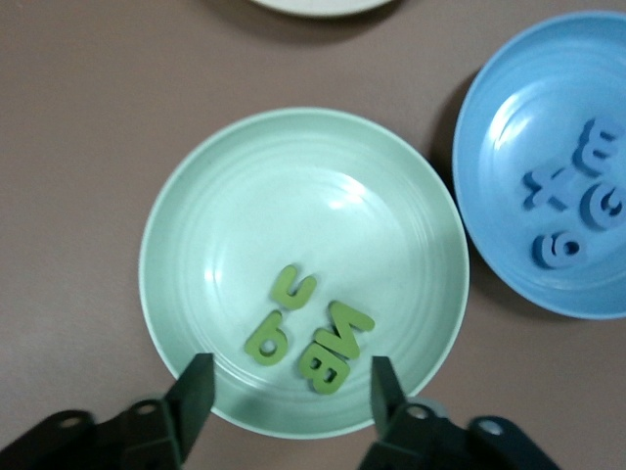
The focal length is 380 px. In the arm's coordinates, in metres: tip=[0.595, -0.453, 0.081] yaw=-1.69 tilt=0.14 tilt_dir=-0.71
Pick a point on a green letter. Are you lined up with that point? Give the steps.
Green letter: at (266, 345)
Going straight down, the gripper lands at: (290, 340)
Error right in the picture ~ -0.016 m
Error up in the picture ~ -0.003 m
Picture right, in the arm's axes = (cos(yaw), sin(yaw)) = (cos(-1.69), sin(-1.69)) = (-0.119, -0.993)
Picture up, in the arm's axes = (-sin(yaw), cos(yaw)) = (0.993, -0.119)
Move = error right * picture right + error up * picture up = -0.016 * (-0.119, -0.993) + (-0.003) * (0.993, -0.119) = (-0.001, 0.016) m
New position = tip + move = (0.595, -0.453) + (-0.001, 0.016) = (0.594, -0.437) m
Length of the move = sqrt((-0.001)**2 + 0.016**2) = 0.016 m
Lined up (within 0.02 m)? 0.016 < 0.02, so yes
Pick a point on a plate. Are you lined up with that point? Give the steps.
Plate: at (303, 227)
Going straight down, the gripper lands at: (290, 340)
Error right in the picture ~ 0.010 m
Error up in the picture ~ 0.072 m
Picture right, in the arm's axes = (cos(yaw), sin(yaw)) = (cos(-1.69), sin(-1.69)) = (-0.119, -0.993)
Picture up, in the arm's axes = (-sin(yaw), cos(yaw)) = (0.993, -0.119)
Move = error right * picture right + error up * picture up = 0.010 * (-0.119, -0.993) + 0.072 * (0.993, -0.119) = (0.070, -0.018) m
New position = tip + move = (0.595, -0.453) + (0.070, -0.018) = (0.665, -0.471) m
Length of the move = sqrt(0.070**2 + (-0.018)**2) = 0.072 m
Lined up (within 0.02 m)? 0.072 >= 0.02, so no
